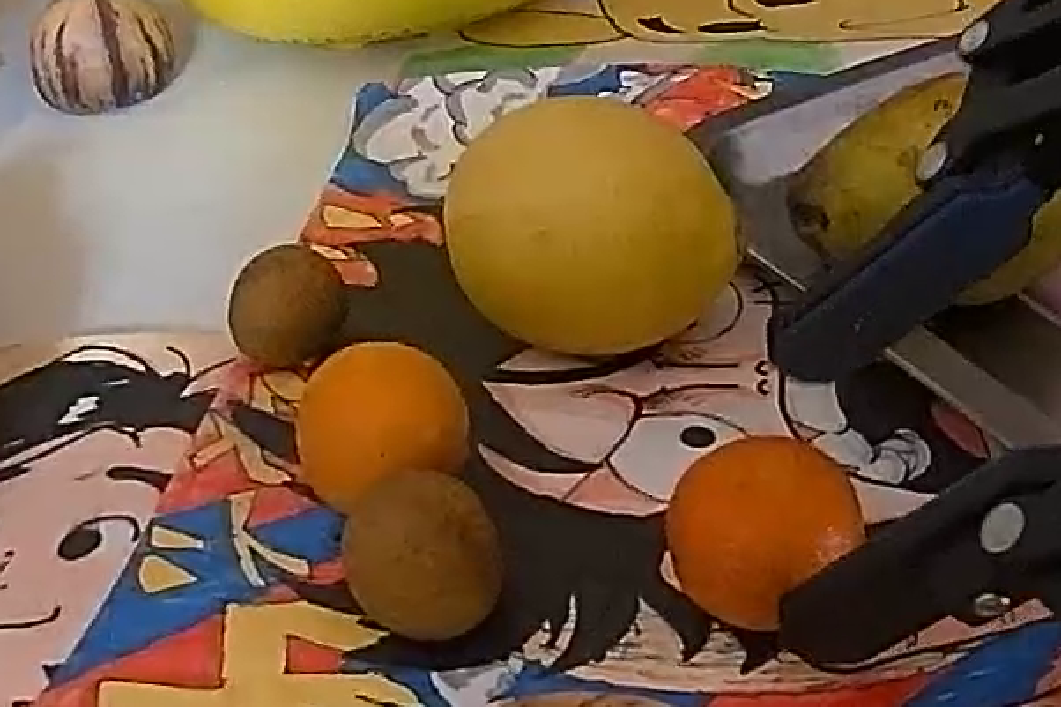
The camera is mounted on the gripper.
Which half of the picture would contain the small orange fruit at (758, 510), right or left, after a flip that keeps the left and right edges where they are?
=> right
If the small orange fruit at (758, 510) slides left in the image, does the sideways gap between it and the small brown fruit at (415, 542) get smaller?
=> yes
